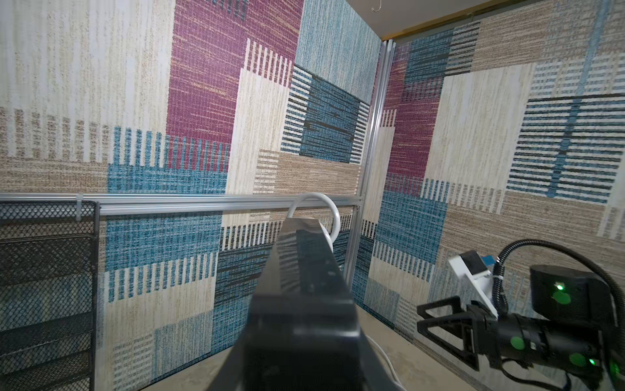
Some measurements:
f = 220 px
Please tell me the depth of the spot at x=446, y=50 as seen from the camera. Around 68.7 centimetres
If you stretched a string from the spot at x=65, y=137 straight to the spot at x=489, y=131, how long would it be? Around 91.1 centimetres
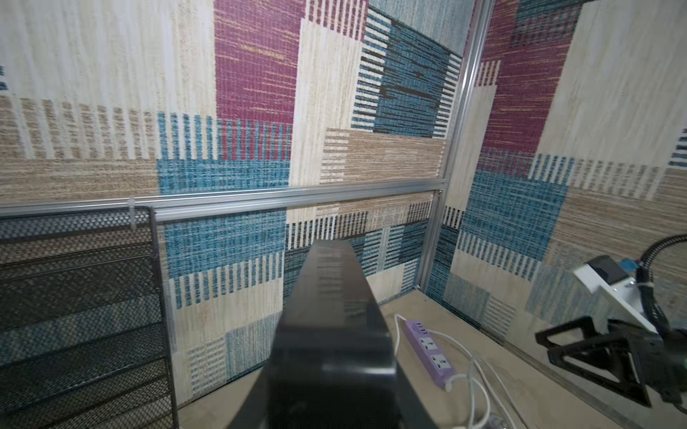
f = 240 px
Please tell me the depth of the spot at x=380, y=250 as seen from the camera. Around 71.3 centimetres
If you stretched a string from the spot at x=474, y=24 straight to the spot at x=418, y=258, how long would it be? Around 68.4 centimetres
